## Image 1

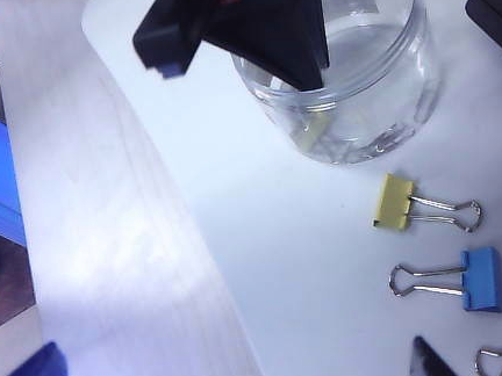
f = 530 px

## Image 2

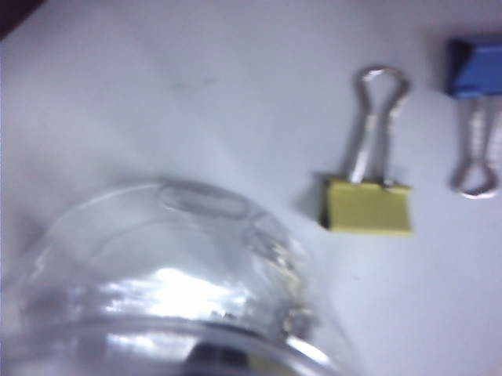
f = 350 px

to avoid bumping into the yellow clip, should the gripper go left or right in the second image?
left
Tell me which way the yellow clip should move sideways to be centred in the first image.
left
